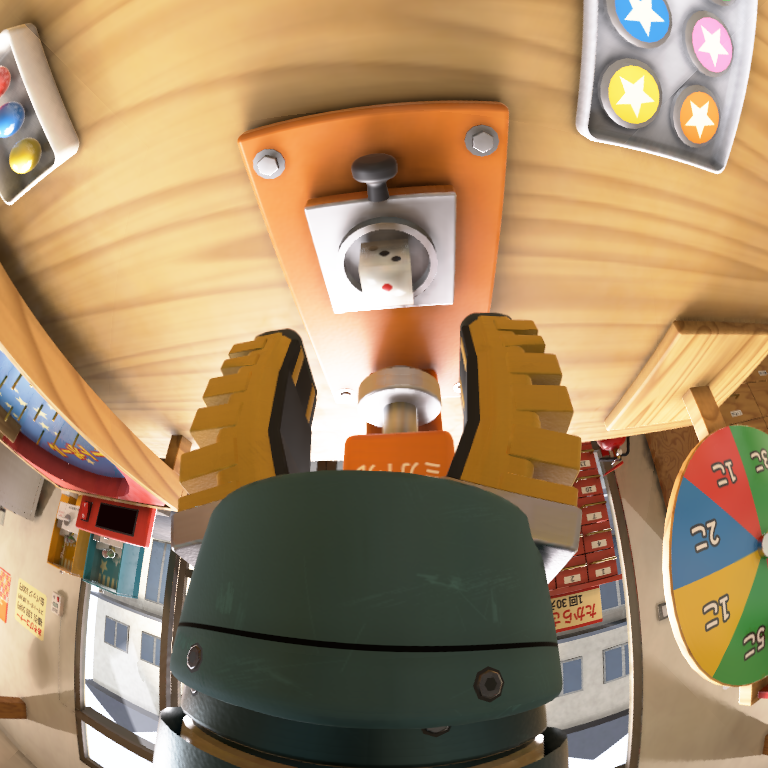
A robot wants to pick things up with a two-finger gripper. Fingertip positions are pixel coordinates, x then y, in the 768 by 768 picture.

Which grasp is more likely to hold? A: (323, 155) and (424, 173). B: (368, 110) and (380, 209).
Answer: A

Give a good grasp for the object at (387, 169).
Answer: [[337, 166], [412, 158]]

